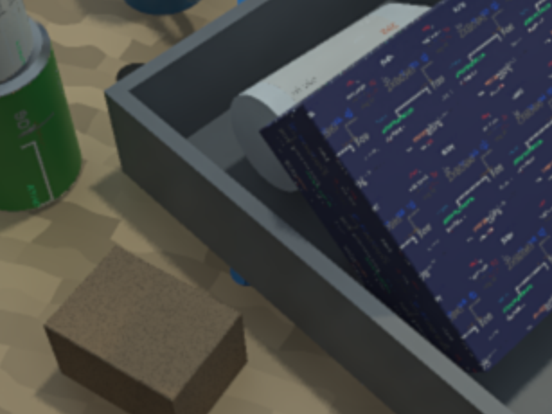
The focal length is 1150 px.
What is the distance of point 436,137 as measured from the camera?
23.47 inches

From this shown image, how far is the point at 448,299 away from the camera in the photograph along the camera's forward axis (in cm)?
58.4

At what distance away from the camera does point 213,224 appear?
0.677m

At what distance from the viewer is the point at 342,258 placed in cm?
69.4

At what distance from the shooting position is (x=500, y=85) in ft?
2.023

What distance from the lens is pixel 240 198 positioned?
0.633 meters

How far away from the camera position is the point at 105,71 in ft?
2.635

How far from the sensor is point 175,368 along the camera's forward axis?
597 millimetres
